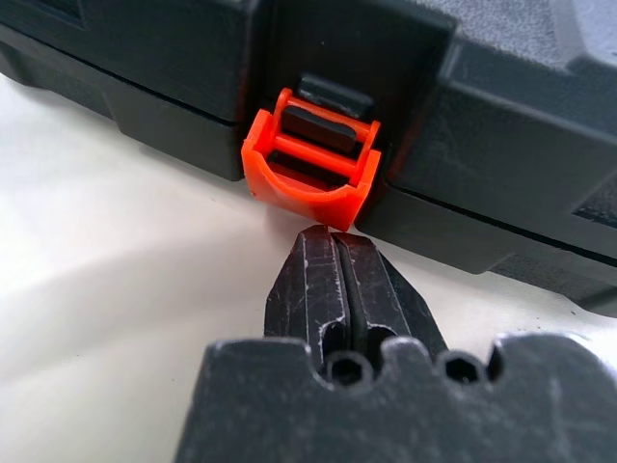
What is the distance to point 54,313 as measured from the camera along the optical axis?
91 mm

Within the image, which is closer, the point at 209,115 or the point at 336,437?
the point at 336,437

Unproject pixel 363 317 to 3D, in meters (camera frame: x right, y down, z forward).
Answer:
(0.009, 0.014, 0.062)

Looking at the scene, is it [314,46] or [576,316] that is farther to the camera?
[576,316]

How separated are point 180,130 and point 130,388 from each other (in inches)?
2.41

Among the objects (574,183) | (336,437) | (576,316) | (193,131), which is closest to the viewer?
(336,437)

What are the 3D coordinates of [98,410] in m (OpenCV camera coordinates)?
(-0.046, 0.039, 0.082)

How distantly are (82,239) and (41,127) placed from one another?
4.3 cm

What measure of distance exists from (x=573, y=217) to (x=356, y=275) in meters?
0.042

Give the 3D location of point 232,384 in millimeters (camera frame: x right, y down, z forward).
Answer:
(-10, 19, 48)

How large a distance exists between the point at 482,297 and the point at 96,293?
107 millimetres

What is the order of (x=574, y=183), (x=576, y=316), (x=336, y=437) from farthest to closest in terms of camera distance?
(x=576, y=316) → (x=574, y=183) → (x=336, y=437)

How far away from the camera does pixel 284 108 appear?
7.4 centimetres

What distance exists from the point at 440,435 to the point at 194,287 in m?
0.073

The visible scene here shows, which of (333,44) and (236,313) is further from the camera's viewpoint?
(236,313)

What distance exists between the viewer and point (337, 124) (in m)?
0.074

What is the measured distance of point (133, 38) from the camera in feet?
0.229

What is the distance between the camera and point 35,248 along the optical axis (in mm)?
97

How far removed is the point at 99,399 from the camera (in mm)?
83

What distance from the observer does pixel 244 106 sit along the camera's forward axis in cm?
7.7

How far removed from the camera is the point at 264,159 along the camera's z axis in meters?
0.078

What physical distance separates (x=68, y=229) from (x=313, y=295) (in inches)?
3.00

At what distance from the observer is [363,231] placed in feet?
0.331
